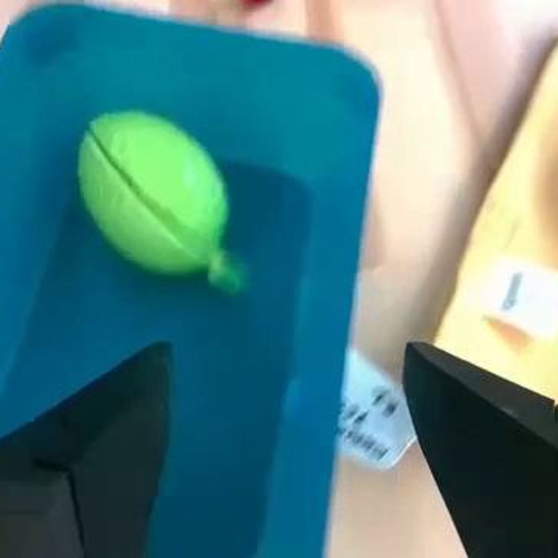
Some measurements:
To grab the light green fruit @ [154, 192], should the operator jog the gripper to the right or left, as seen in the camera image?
Left

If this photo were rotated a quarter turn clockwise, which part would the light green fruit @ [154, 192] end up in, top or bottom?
Top

